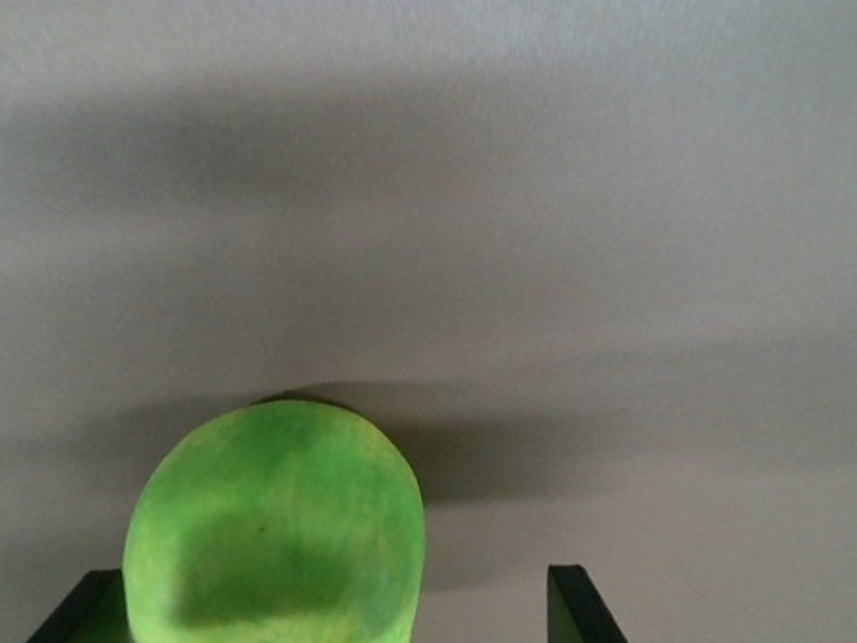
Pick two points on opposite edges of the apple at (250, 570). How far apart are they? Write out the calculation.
Real size ≈ 7.3 cm
Edges: (124, 570), (422, 570)
Apparent size = 422 − 124 = 298 px
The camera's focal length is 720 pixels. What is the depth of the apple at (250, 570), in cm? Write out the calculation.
Distance = focal length × real size ÷ apparent size = 720 × 7.3 ÷ 298 = 17.6 cm
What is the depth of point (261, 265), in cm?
19.7
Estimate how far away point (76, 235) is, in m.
0.197
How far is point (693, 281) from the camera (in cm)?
19.1
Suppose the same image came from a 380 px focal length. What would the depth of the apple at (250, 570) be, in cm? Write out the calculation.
Distance = focal length × real size ÷ apparent size = 380 × 7.3 ÷ 298 = 9.3 cm
